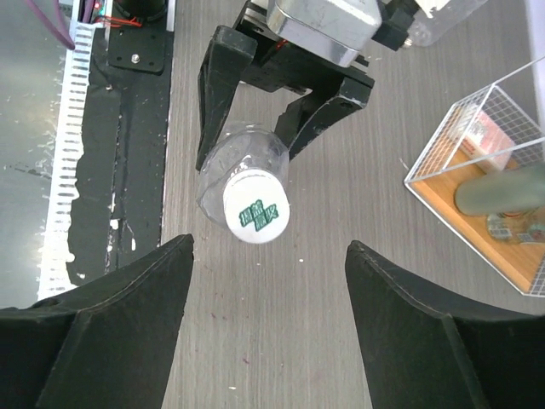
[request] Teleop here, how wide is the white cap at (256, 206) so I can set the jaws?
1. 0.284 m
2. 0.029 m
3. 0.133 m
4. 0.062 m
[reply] 2
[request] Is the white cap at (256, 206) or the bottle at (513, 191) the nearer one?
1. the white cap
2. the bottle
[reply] 1
